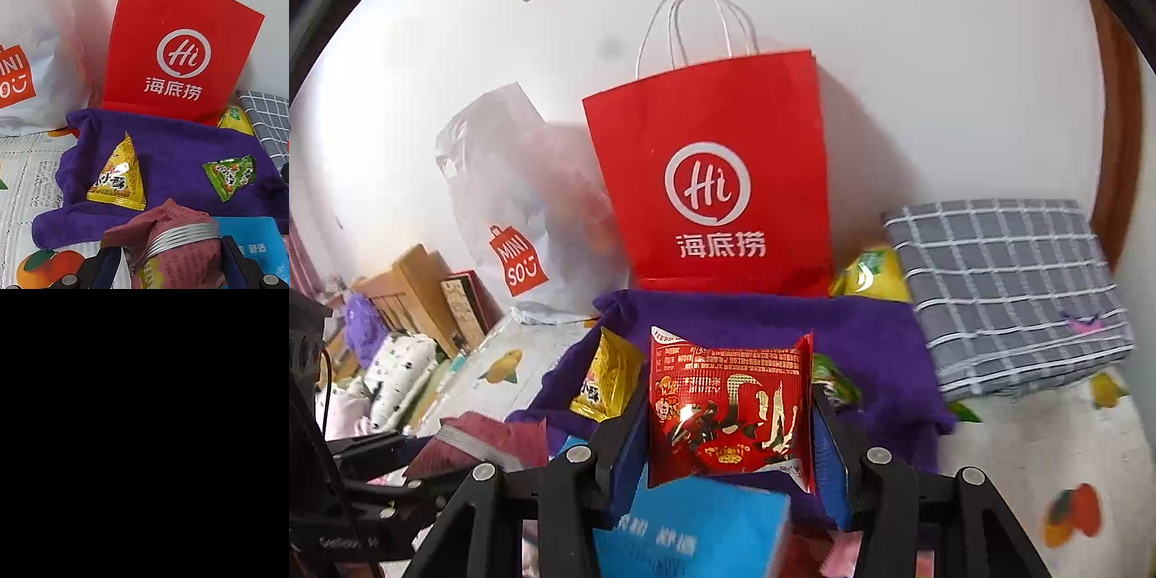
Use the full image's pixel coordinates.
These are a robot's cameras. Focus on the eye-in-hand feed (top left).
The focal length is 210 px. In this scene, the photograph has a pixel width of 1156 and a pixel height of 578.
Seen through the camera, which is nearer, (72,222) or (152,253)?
(152,253)

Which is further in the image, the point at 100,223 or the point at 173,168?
the point at 173,168

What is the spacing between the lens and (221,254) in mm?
89

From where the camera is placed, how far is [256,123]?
392mm

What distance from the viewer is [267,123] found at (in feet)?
1.356

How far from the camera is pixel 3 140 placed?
0.993 feet

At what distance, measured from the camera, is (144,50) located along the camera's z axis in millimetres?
294

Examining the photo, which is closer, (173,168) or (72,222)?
(72,222)

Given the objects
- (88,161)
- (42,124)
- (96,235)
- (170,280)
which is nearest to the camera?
(170,280)

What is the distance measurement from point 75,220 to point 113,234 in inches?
4.17

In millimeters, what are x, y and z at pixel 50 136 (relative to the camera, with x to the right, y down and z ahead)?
(-159, -20, 328)

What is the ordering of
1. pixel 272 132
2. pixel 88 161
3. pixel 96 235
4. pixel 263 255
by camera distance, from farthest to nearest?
pixel 272 132 → pixel 88 161 → pixel 96 235 → pixel 263 255

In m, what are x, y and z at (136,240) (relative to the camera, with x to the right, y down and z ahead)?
(-0.005, 0.051, 0.104)

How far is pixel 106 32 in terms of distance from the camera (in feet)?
1.157

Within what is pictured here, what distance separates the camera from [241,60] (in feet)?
1.019

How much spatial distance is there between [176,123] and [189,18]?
0.185 metres

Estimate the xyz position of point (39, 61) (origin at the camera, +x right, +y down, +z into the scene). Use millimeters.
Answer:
(-146, -120, 245)

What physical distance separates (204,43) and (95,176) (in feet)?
0.836

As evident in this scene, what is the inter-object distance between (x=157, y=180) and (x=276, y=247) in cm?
18.1

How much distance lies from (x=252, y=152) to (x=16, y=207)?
404mm

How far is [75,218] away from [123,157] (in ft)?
0.296

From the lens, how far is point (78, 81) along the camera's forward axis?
1.037ft

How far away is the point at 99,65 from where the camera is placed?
0.395 meters
